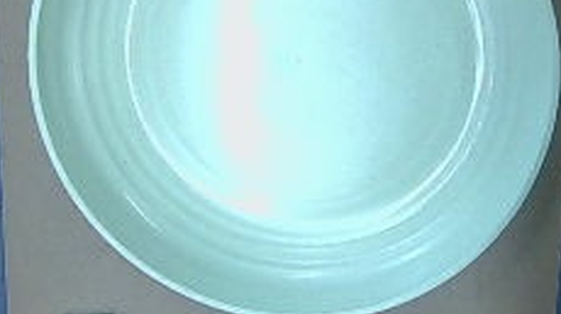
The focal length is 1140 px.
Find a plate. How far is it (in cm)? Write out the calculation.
Pixel: (298, 57)
Edge pixels: (30, 60), (559, 60)
Apparent size = 559 - 30 = 529 px
True size ~ 19.6 cm
Distance = focal length * true size / apparent size = 1140 * 19.6 / 529 = 42.2 cm
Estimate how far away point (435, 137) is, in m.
0.441
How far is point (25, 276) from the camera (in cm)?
47.6
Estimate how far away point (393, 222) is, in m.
0.447
